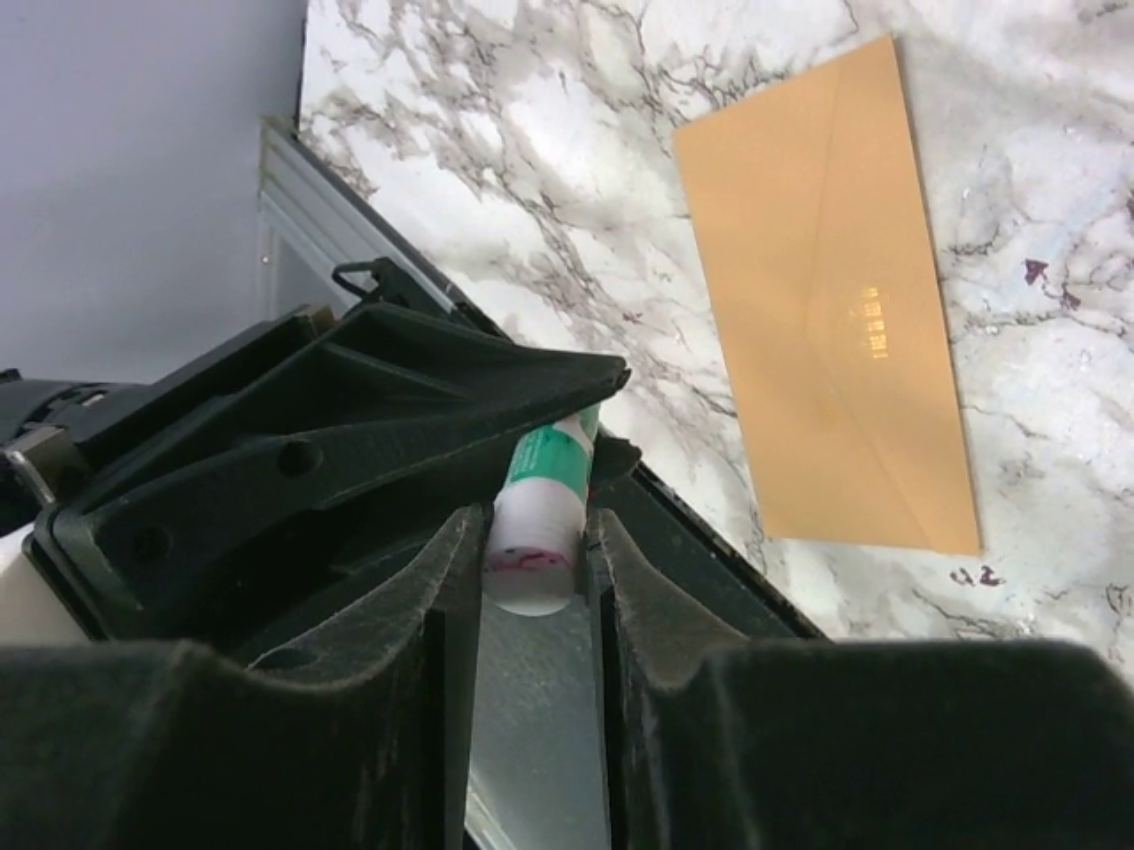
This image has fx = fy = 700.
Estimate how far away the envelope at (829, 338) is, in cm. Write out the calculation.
Real size ≈ 21.9 cm
Edges: (782, 83), (867, 543)
Apparent size = √((867 - 782)² + (543 - 83)²) = 468 px
Depth = focal length × real size / apparent size = 700 × 21.9 / 468 = 32.8 cm
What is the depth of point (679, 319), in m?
0.381
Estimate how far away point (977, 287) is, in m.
0.277
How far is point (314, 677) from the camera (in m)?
0.063
